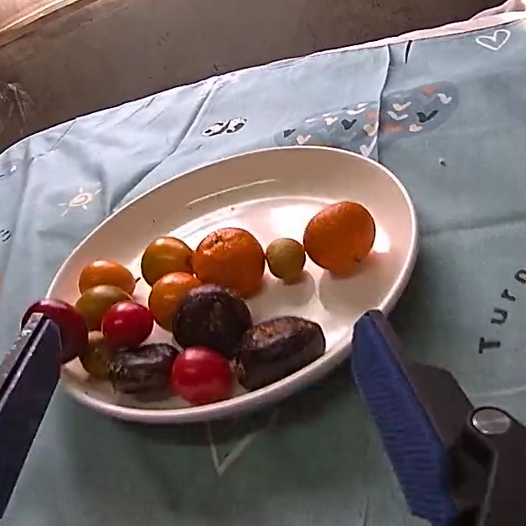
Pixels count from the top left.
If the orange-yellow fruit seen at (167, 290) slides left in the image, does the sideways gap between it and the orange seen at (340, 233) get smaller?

no

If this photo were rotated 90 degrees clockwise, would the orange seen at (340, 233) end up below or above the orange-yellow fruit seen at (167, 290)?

below

